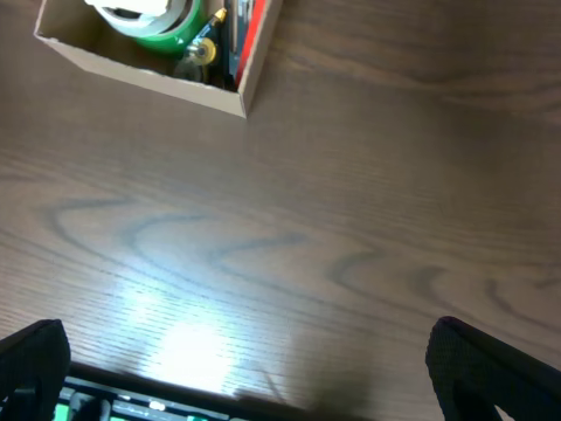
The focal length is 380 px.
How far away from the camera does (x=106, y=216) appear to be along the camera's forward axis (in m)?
0.413

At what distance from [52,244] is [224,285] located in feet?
0.671

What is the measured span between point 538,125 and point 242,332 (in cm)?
39.4

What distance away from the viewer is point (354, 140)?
1.391 feet

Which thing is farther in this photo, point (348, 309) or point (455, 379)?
point (348, 309)

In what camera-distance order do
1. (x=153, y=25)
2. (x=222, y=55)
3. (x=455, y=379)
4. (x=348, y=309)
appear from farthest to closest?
(x=348, y=309) > (x=222, y=55) > (x=153, y=25) > (x=455, y=379)

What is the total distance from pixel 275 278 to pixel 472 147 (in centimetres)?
25.8

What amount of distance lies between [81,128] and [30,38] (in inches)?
4.62

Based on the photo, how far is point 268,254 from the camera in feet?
1.391

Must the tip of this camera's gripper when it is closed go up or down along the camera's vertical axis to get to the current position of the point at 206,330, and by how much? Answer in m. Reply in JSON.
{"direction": "down", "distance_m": 0.101}

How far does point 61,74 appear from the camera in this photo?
40.4 cm

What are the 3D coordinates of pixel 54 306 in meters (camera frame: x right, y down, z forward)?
(-0.261, 0.112, 0.415)

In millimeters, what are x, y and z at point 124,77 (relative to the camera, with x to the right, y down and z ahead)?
(-165, -141, 386)

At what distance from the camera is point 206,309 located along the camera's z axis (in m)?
0.423

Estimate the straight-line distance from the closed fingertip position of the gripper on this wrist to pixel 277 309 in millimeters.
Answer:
341

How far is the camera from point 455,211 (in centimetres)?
43.2

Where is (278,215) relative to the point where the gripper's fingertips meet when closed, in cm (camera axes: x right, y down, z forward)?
(0.6, -2.9, 32.9)

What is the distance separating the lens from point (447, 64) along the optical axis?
16.77 inches

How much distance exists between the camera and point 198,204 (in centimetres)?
41.8

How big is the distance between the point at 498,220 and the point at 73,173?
0.476 m

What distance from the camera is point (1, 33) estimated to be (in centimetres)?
39.8

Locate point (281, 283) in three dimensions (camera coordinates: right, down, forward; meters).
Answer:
(0.000, 0.082, 0.426)

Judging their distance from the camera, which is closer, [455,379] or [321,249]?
[455,379]

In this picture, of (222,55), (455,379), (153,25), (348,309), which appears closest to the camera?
(455,379)

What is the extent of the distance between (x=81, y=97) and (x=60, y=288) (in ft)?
0.719

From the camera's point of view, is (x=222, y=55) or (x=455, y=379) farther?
(x=222, y=55)

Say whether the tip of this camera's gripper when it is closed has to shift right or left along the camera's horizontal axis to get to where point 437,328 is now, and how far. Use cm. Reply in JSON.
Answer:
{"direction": "right", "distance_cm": 4.6}
